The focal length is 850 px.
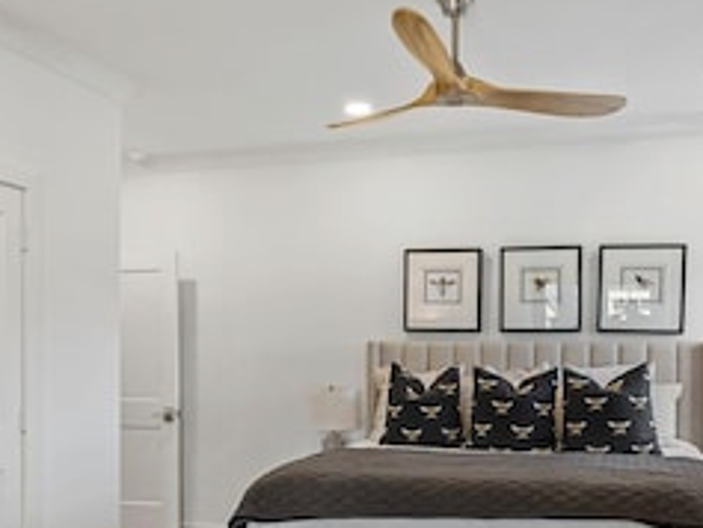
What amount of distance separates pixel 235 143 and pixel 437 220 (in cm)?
143

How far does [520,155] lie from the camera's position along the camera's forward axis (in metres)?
5.42

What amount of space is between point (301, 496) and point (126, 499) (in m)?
3.05

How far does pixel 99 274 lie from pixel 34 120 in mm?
785

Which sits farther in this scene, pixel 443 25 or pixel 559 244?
pixel 559 244

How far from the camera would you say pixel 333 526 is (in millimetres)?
3200

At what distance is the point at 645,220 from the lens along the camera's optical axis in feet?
16.7

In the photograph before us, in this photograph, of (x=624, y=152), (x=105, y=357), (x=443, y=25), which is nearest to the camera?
(x=443, y=25)

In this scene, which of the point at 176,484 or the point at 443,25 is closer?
the point at 443,25

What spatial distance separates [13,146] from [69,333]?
2.88ft

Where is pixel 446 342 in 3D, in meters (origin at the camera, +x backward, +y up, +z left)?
(-5.37, -0.52, -0.61)

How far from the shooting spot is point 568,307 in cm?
514

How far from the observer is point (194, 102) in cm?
486

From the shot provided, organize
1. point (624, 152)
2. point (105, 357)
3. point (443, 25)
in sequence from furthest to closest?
point (624, 152) → point (105, 357) → point (443, 25)

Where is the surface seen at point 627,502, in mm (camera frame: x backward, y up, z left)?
(-2868, -845, -971)

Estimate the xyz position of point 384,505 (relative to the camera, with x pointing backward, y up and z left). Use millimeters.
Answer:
(-3118, -920, -125)

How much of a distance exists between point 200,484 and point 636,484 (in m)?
3.63

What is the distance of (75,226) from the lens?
4150 mm

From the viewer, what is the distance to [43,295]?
390 cm

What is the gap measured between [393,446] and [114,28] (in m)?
2.37

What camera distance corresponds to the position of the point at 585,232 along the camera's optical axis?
205 inches

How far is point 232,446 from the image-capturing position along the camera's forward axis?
5783mm

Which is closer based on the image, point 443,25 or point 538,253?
point 443,25
